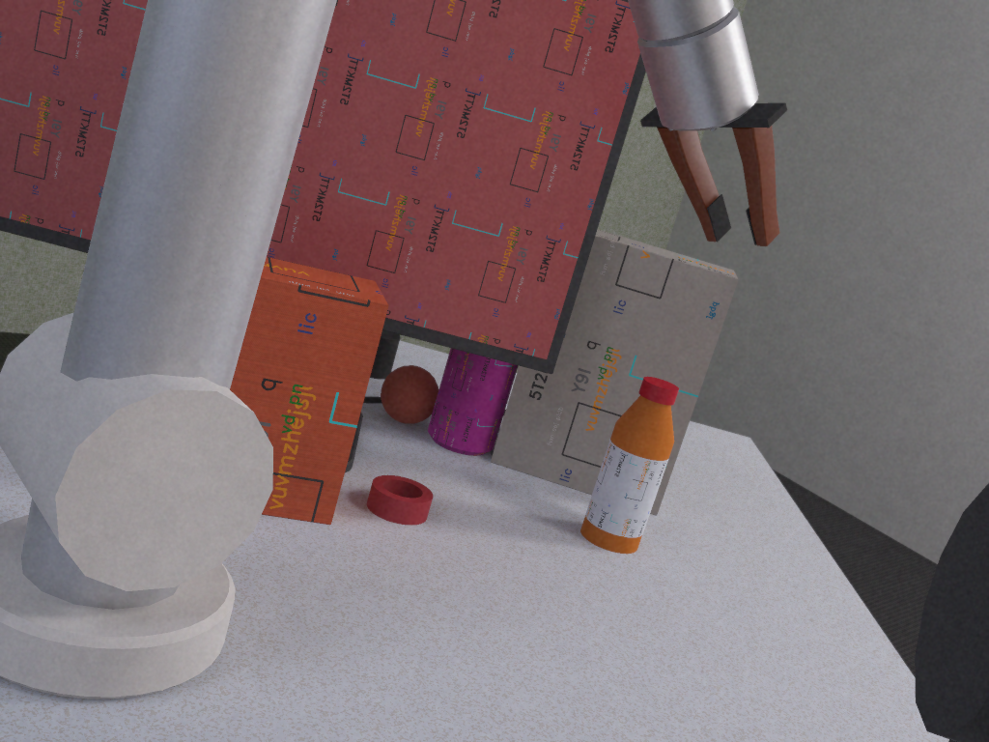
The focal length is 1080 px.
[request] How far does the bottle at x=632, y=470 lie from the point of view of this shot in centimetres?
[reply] about 87.4cm
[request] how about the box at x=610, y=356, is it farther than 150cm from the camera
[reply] nope
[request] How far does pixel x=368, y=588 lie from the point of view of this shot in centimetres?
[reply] about 71.4cm
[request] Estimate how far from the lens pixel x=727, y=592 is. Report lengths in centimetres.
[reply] about 87.8cm
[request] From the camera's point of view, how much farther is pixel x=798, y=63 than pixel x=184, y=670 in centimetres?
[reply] about 362.1cm
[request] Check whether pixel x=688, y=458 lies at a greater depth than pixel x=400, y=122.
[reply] yep
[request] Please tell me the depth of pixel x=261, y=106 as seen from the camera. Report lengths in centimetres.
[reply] about 49.2cm
